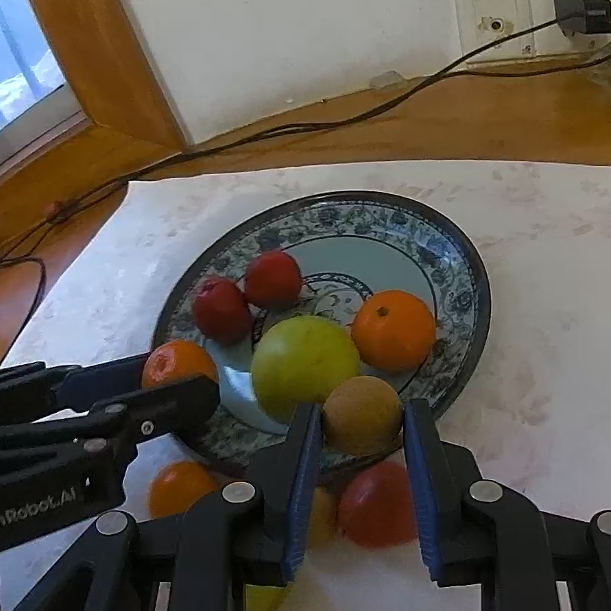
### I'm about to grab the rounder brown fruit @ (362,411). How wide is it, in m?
0.022 m

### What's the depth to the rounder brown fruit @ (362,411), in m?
0.111 m

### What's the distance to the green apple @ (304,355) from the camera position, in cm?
15.3 cm

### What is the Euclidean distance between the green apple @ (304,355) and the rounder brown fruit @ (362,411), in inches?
1.9 in

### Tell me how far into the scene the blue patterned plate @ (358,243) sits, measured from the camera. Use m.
0.243 m

